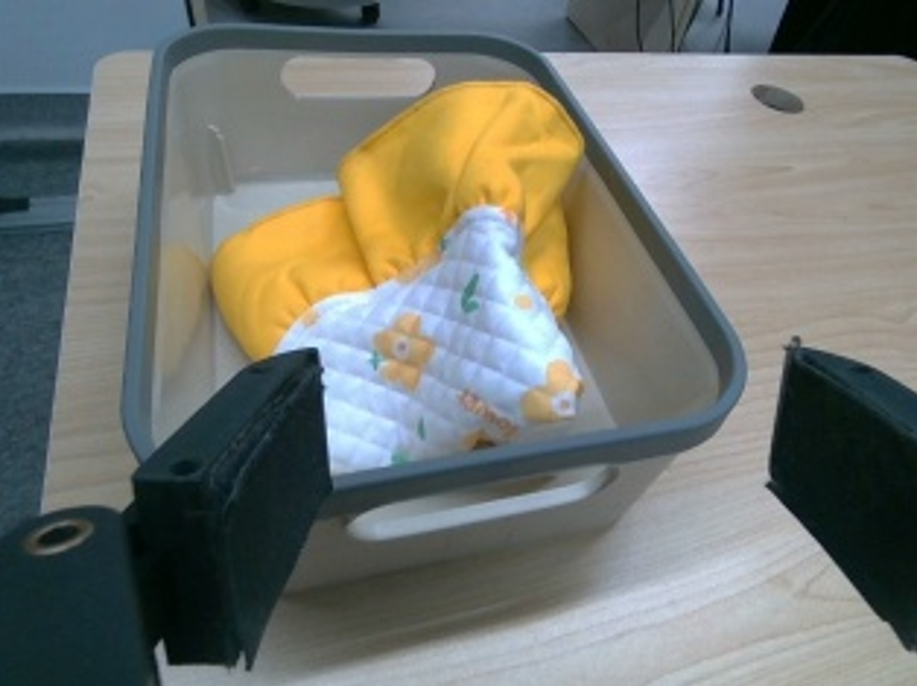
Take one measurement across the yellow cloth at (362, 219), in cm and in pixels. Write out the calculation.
True size ≈ 15.7 cm
Opposite edges: (230, 239), (562, 191)
Size in the image = sqrt((562 - 230)^2 + (239 - 191)^2) = 335 px
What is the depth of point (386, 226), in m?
0.284
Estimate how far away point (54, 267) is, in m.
1.099
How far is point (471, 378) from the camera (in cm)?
22.6
